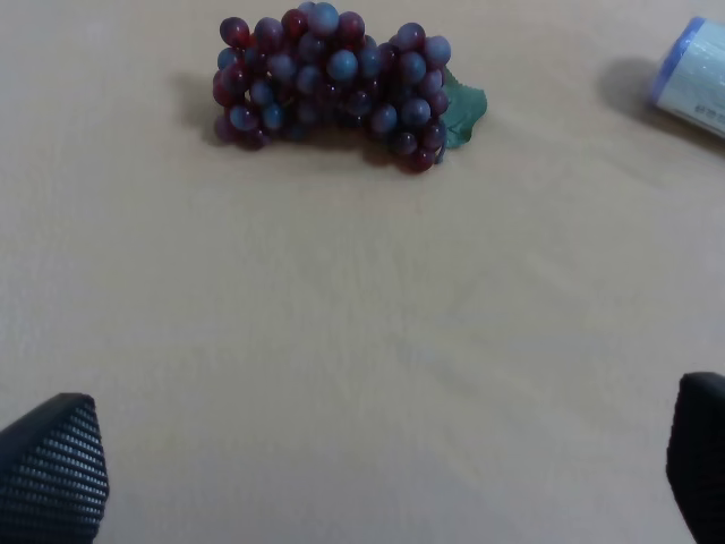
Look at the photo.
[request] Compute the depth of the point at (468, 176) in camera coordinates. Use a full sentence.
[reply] The camera sees the point at (468, 176) at a depth of 18.0 inches.
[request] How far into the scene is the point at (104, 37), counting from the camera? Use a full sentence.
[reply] From the viewpoint of this photo, the point at (104, 37) is 19.8 inches away.
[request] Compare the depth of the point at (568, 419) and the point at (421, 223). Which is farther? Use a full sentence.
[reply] Between the point at (568, 419) and the point at (421, 223), the greater distance from the camera belongs to the point at (421, 223).
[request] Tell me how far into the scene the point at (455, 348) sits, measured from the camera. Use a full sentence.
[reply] The camera is separated from the point at (455, 348) by 15.3 inches.
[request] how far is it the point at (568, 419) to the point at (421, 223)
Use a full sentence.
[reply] As the crow flies, the point at (568, 419) to the point at (421, 223) is 5.7 inches.
